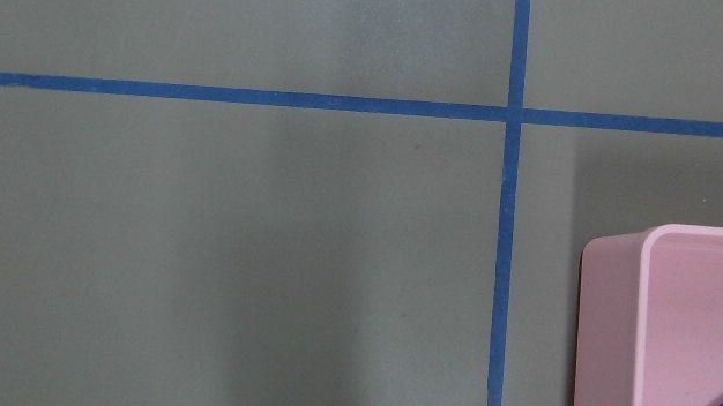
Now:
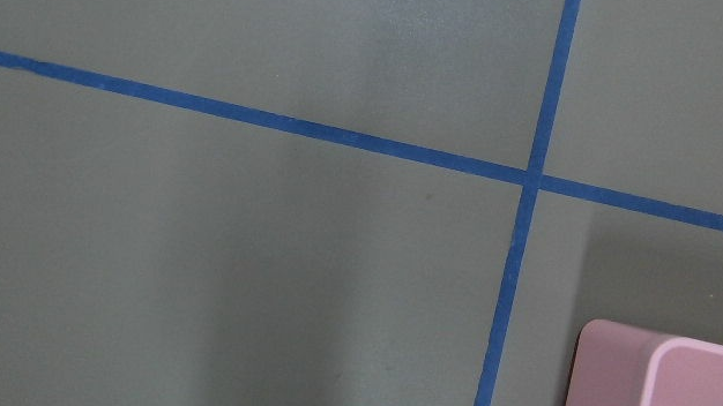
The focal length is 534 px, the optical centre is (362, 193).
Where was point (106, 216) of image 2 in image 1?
[116, 210]
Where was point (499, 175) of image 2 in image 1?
[482, 116]
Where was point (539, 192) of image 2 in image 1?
[523, 125]
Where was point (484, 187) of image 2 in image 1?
[469, 129]
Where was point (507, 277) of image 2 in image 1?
[504, 211]
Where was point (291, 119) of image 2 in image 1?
[276, 93]
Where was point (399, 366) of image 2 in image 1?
[413, 311]
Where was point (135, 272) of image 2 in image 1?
[151, 260]
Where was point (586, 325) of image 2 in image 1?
[586, 246]
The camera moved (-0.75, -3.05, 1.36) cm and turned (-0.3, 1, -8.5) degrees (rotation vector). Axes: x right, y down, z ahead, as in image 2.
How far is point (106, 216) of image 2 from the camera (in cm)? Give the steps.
In image 1: (116, 210)
Lens distortion: small
Without the rotation = (116, 210) rotated by (0.3, -1, 8.5) degrees = (105, 170)
Parallax in y = 170 - 216 = -46 px
Pixels from centre = 170 - 193 = -23 px
Depth = (focal length * move down - pixels from centre * move ahead) / parallax = (534 * (-3.05) - (-23) * 1.36) / (-46) = (-1628.7 - (-31.28)) / (-46) = -1597.42 / (-46) = 34.7 cm
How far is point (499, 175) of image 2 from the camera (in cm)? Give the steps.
In image 1: (482, 116)
Lens distortion: small
Without the rotation = (482, 116) rotated by (0.3, -1, 8.5) degrees = (483, 131)
Parallax in y = 131 - 175 = -44 px
Pixels from centre = 131 - 193 = -62 px
Depth = (focal length * move down - pixels from centre * move ahead) / parallax = (534 * (-3.05) - (-62) * 1.36) / (-44) = (-1628.7 - (-84.32)) / (-44) = -1544.38 / (-44) = 35.1 cm
